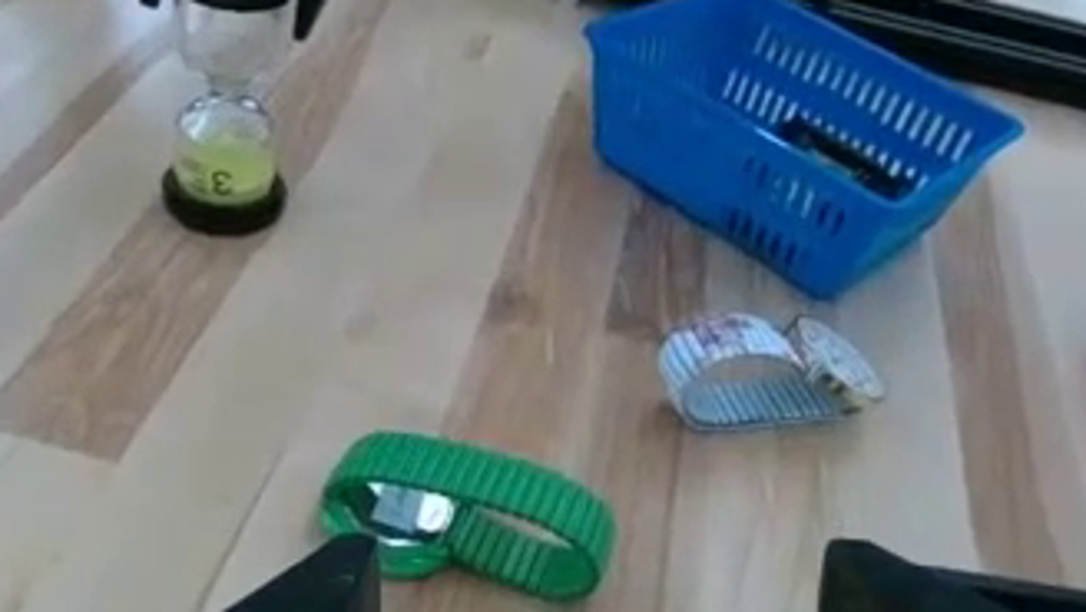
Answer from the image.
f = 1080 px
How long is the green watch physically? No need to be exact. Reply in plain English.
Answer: The physical length of the green watch comes to roughly 8 centimeters.
